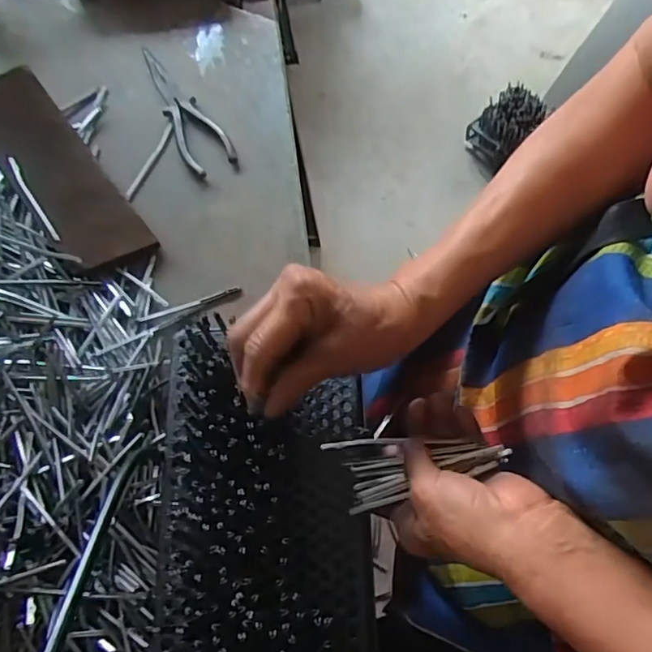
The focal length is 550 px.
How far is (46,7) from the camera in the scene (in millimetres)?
725

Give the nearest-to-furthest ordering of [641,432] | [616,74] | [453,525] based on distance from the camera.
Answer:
[641,432]
[453,525]
[616,74]

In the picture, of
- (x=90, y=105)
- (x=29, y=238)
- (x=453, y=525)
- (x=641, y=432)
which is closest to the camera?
(x=641, y=432)

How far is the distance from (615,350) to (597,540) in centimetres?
10.4

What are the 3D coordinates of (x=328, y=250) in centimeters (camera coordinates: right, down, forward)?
(1.1, -14.0, 108.7)

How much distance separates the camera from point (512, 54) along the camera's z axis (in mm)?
1275

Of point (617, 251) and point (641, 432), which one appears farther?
point (617, 251)

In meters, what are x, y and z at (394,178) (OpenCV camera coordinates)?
(0.149, -0.304, 1.174)

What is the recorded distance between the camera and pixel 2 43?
709 millimetres

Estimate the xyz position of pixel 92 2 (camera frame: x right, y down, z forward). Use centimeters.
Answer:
(-26.9, -37.4, 72.1)

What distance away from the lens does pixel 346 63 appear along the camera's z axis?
50.85 inches

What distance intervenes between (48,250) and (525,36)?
1.181m

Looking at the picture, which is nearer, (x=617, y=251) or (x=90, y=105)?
(x=617, y=251)

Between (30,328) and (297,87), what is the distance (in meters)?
0.890

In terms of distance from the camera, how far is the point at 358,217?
3.685 feet

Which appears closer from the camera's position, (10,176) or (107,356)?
(107,356)

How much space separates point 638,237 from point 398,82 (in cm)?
109.1

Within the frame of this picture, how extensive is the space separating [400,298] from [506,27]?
4.025ft

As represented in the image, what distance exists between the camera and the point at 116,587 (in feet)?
1.391

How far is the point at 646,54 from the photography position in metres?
0.309

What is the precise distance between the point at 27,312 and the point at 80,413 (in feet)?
0.382

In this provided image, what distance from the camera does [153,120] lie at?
63.5 centimetres

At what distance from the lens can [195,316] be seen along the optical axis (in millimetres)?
540
